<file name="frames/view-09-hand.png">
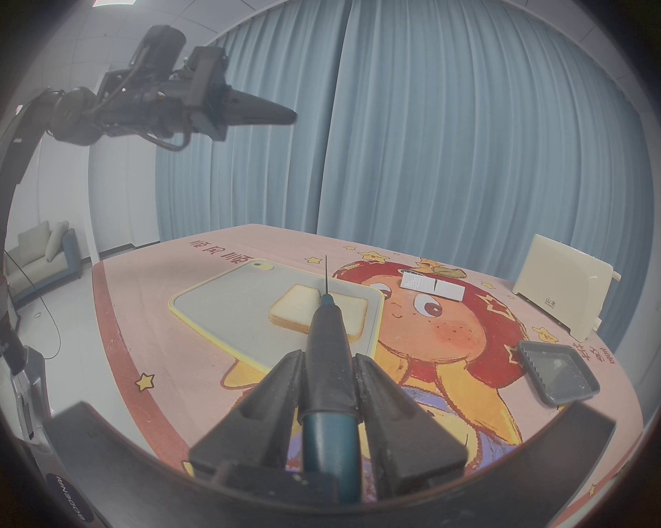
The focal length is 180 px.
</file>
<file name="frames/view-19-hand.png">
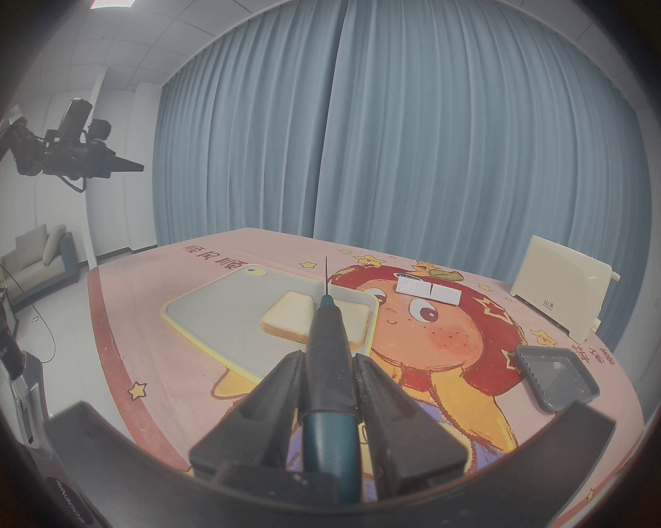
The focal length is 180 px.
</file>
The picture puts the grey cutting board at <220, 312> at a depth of 7.7 in.
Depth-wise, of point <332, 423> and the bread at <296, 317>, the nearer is point <332, 423>.
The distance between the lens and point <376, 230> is 39.8 in.
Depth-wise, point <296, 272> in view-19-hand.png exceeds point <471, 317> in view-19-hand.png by 3.9 in.
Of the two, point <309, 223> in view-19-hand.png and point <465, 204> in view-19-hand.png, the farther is point <309, 223> in view-19-hand.png.
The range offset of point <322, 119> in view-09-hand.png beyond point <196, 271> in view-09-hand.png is 24.6 in.
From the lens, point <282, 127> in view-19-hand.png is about 39.5 in away.
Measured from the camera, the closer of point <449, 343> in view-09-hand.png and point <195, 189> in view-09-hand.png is point <449, 343> in view-09-hand.png.
